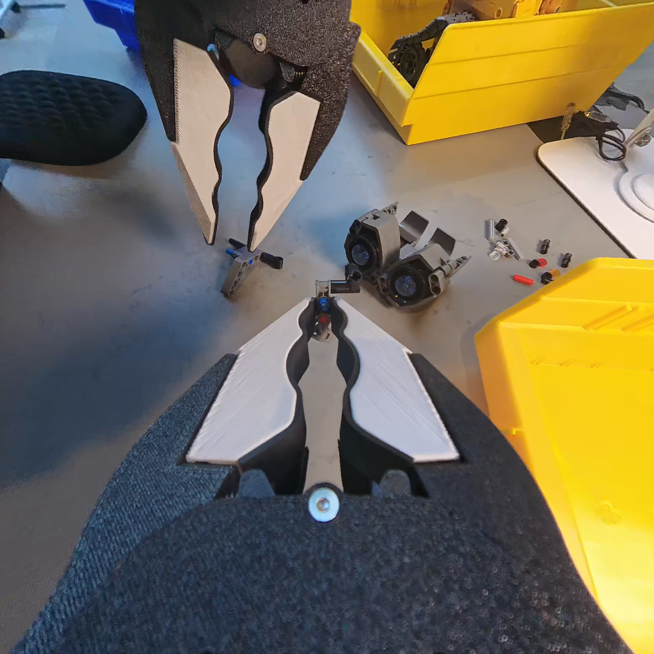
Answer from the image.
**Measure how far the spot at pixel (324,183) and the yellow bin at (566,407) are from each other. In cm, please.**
28.3 centimetres.

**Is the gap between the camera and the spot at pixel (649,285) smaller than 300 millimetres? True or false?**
True.

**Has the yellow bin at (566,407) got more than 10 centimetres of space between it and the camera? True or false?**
True.

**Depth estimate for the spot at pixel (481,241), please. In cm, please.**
26.0 centimetres.

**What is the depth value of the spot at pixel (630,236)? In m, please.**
0.265 metres.

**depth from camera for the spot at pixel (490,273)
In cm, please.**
24.4 centimetres.

